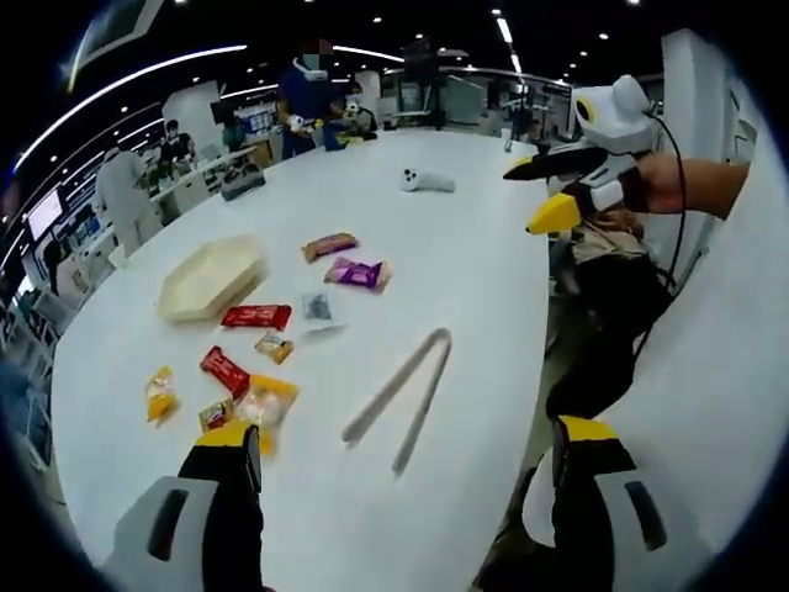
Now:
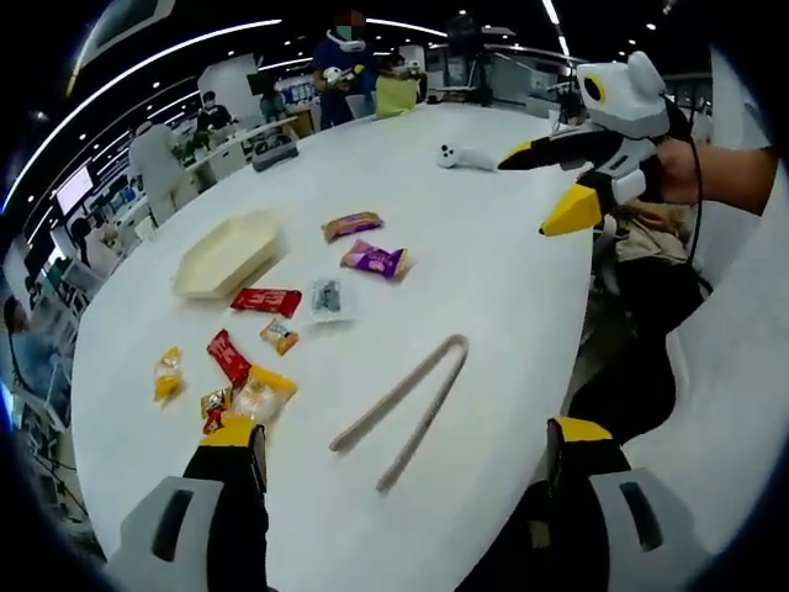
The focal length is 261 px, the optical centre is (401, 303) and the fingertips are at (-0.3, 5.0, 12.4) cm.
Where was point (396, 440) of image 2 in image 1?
[400, 426]
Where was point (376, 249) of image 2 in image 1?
[357, 264]
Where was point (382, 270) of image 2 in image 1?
[365, 282]
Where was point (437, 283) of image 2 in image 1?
[415, 289]
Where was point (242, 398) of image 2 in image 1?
[247, 406]
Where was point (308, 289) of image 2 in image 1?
[298, 302]
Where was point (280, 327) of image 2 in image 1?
[275, 338]
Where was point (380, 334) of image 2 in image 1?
[371, 336]
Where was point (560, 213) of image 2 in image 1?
[540, 217]
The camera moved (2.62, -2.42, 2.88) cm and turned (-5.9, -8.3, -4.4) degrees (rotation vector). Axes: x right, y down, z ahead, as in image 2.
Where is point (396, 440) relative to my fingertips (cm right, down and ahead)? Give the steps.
In image 1: (400, 426)
Lens distortion: too large to triangulate
Depth ≈ 17.9 cm
Right of the camera ≈ -0.4 cm
Down from the camera ≈ 10.4 cm
From the fingertips = (right, down, depth) - fingertips = (-0.4, 10.4, 17.9) - (-0.3, 5.0, 12.4) = (-0.1, 5.4, 5.5) cm
If I closed now, would that point be between the fingertips? no
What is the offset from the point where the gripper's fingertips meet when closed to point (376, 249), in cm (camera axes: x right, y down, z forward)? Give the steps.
In image 1: (357, 264)
Lens distortion: small
Corrected for the turn = (357, 264) rotated by (5.9, 8.3, 4.4) degrees = (399, 235)
Shift in x = 399 - 376 = 23 px
Pixels from centre = 399 - 401 = -2 px
Depth = (focal length * move right - pixels from centre * move ahead) / shift = (261 * 2.62 - (-2) * 2.88) / 23 = (683.82 - (-5.76)) / 23 = 689.58 / 23 = 30.0 cm
Right of the camera = (x - centre x) * depth / focal length = (376 - 401) * 30.0 / 261 = -2.9 cm
Down from the camera = (y - centre y) * depth / focal length = (249 - 303) * 30.0 / 261 = -6.2 cm
From the fingertips = (right, down, depth) - fingertips = (-2.9, -6.2, 30.0) - (-0.3, 5.0, 12.4) = (-2.6, -11.2, 17.6) cm
If I closed now, would that point be between the fingertips? no
